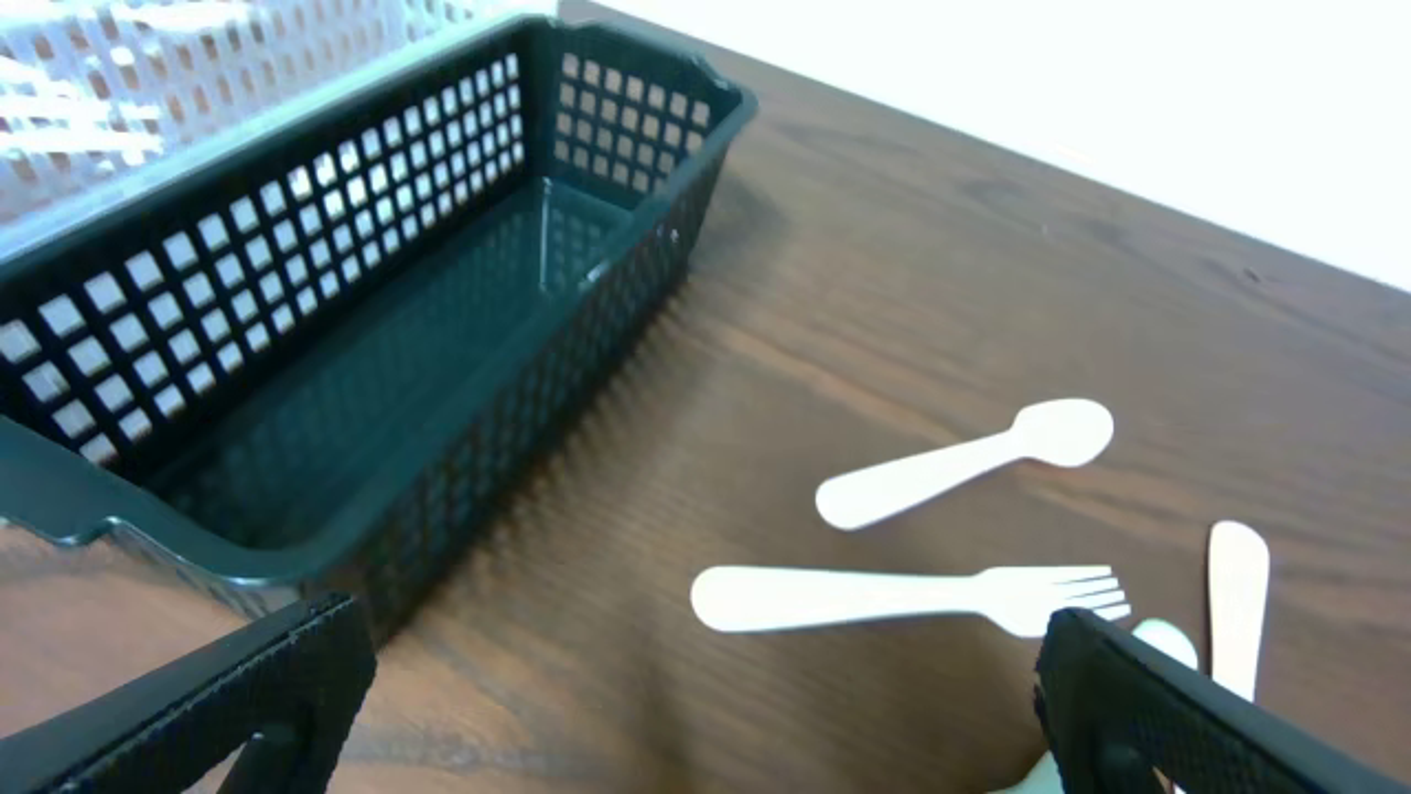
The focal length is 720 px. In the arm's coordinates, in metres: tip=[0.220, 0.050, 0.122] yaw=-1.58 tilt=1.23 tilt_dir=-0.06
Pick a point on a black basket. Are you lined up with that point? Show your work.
Black basket: at (305, 342)
Where the gripper would land, going straight down: below the image
Error right in the image ≈ -0.143 m
Error up in the image ≈ 0.171 m
Image right, in the arm's axes = (cos(yaw), sin(yaw)) = (cos(-1.58), sin(-1.58)) = (-0.009, -1.000)
Image up, in the arm's axes = (-sin(yaw), cos(yaw)) = (1.000, -0.009)
Move = error right × image right + error up × image up = -0.143 × (-0.009, -1.000) + 0.171 × (1.000, -0.009) = (0.172, 0.141) m
Goal = tip + move = (0.220, 0.050) + (0.172, 0.141) = (0.392, 0.191) m
Length of the move = √(0.172² + 0.141²) = 0.222 m
Lined up (within 0.02 m)? 0.222 ≥ 0.02, so no
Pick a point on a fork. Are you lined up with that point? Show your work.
Fork: at (746, 598)
Where the gripper would land, going straight down: below the image
Error right in the image ≈ 0.035 m
Error up in the image ≈ 0.084 m
Image right, in the arm's axes = (cos(yaw), sin(yaw)) = (cos(-1.58), sin(-1.58)) = (-0.009, -1.000)
Image up, in the arm's axes = (-sin(yaw), cos(yaw)) = (1.000, -0.009)
Move = error right × image right + error up × image up = 0.035 × (-0.009, -1.000) + 0.084 × (1.000, -0.009) = (0.084, -0.036) m
Goal = tip + move = (0.220, 0.050) + (0.084, -0.036) = (0.304, 0.014) m
Length of the move = √(0.084² + (-0.036)²) = 0.091 m
Lined up (within 0.02 m)? 0.091 ≥ 0.02, so no
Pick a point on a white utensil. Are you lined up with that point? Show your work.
White utensil: at (1061, 433)
Where the gripper would land, going straight down: below the image
Error right in the image ≈ 0.191 m
Error up in the image ≈ 0.185 m
Image right, in the arm's axes = (cos(yaw), sin(yaw)) = (cos(-1.58), sin(-1.58)) = (-0.009, -1.000)
Image up, in the arm's axes = (-sin(yaw), cos(yaw)) = (1.000, -0.009)
Move = error right × image right + error up × image up = 0.191 × (-0.009, -1.000) + 0.185 × (1.000, -0.009) = (0.183, -0.193) m
Goal = tip + move = (0.220, 0.050) + (0.183, -0.193) = (0.403, -0.143) m
Length of the move = √(0.183² + (-0.193)²) = 0.266 m
Lined up (within 0.02 m)? 0.266 ≥ 0.02, so no
